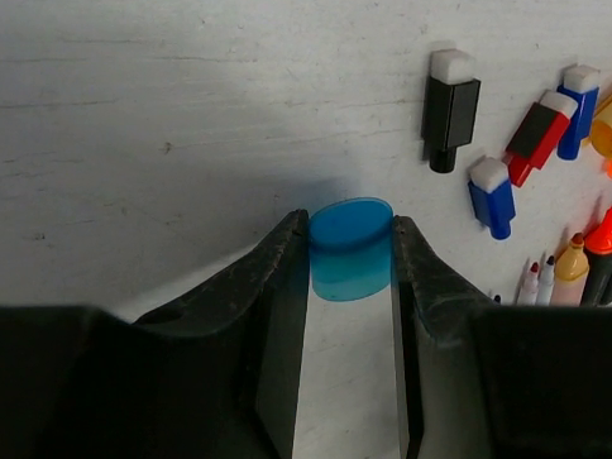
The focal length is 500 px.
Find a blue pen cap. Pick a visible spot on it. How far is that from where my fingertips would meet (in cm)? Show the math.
Where the fingertips would meet: at (352, 226), depth ~ 14.9 cm
Blue pen cap: at (352, 264), depth ~ 14.1 cm
Forward = object depth - fingertip depth = 14.1 - 14.9 = -0.8 cm
Right of the fingertips ~ 0.0 cm
Down from the fingertips ~ 1.0 cm
Distance = sqrt(forward**2 + right**2 + down**2) = sqrt((-0.8)**2 + 0.0**2 + 1.0**2) = 1.3 cm
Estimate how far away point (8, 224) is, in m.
0.108
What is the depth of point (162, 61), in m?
0.112
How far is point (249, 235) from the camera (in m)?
0.147
